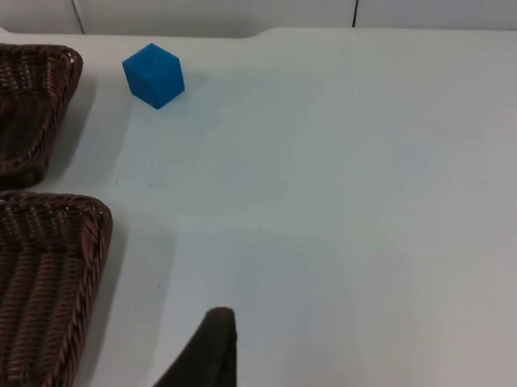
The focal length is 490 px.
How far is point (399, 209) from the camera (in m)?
0.517
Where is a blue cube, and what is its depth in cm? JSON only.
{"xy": [153, 74], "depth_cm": 57.7}
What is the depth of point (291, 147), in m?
0.573
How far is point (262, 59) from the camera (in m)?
0.667
